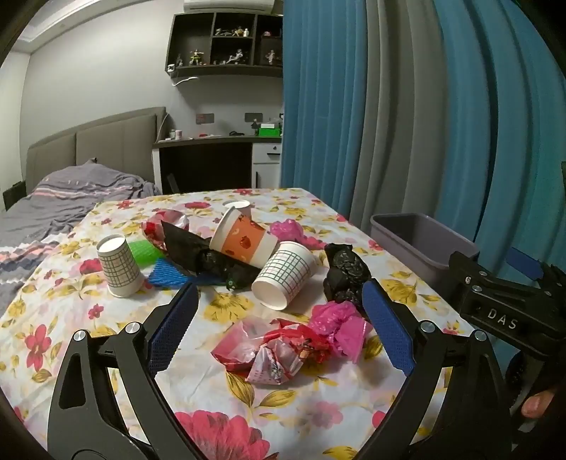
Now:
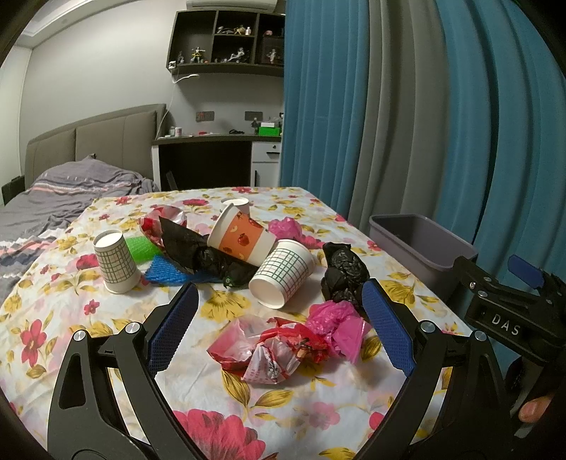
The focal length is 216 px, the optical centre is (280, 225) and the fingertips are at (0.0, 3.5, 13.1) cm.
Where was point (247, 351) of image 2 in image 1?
[251, 352]
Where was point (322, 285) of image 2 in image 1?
[324, 286]
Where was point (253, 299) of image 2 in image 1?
[256, 301]
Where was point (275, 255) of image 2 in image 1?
[277, 257]
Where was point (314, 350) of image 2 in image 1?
[317, 350]
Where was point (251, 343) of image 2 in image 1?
[254, 344]
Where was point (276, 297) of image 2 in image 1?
[279, 299]
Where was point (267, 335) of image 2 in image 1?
[270, 336]
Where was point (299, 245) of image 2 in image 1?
[301, 247]
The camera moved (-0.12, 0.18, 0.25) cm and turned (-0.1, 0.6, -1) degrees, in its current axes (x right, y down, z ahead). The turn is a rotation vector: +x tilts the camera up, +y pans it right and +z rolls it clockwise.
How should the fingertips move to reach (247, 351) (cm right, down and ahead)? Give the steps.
Same point in image 1: (251, 352)
Lens distortion: too large to triangulate
Depth ≈ 17.0 cm
Right of the camera ≈ -2.9 cm
Down from the camera ≈ 11.4 cm
Offset = (right, down, depth) - fingertips = (-2.9, 11.4, 17.0) - (0.0, 3.5, 13.1) = (-2.9, 7.9, 3.9) cm
Would closing now pinch that exact spot? no
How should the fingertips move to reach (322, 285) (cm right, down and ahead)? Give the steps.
Same point in image 1: (324, 286)
Lens distortion: small
Without the rotation = (324, 286) rotated by (0.1, -0.6, 1) degrees = (321, 286)
Disparity in x = 321 - 322 = -1 px, too small to triangulate
Depth ≈ 28.5 cm
Right of the camera ≈ 5.8 cm
Down from the camera ≈ 8.2 cm
Offset = (right, down, depth) - fingertips = (5.8, 8.2, 28.5) - (0.0, 3.5, 13.1) = (5.8, 4.7, 15.4) cm
Would closing now pinch that exact spot? no
